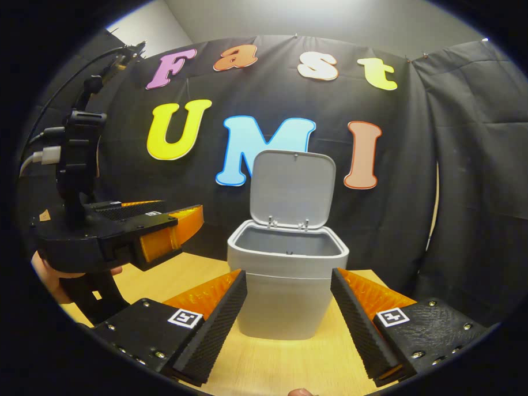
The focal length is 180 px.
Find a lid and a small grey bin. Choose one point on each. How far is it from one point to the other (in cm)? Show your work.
Lid: pixel (293, 176), depth ≈ 41.9 cm
Small grey bin: pixel (285, 290), depth ≈ 26.7 cm
Offset in the image plane ≈ 22.9 cm
Depth offset = 41.9 - 26.7 = 15.2 cm
Straight-line distance = √(offset in the image plane² + depth offset²) = √(22.9² + 15.2²) = 27.5 cm
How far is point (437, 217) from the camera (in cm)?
58.0
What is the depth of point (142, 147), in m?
0.590
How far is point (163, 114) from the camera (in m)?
0.585
